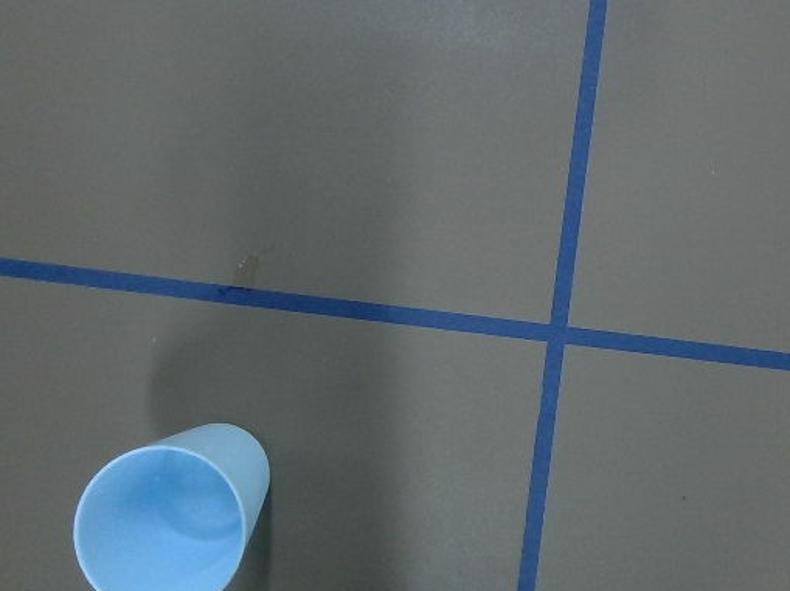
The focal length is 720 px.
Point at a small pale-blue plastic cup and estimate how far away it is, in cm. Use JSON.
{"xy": [166, 517], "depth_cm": 38.7}
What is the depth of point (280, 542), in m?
0.40
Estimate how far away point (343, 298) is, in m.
0.41
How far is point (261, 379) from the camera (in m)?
0.41
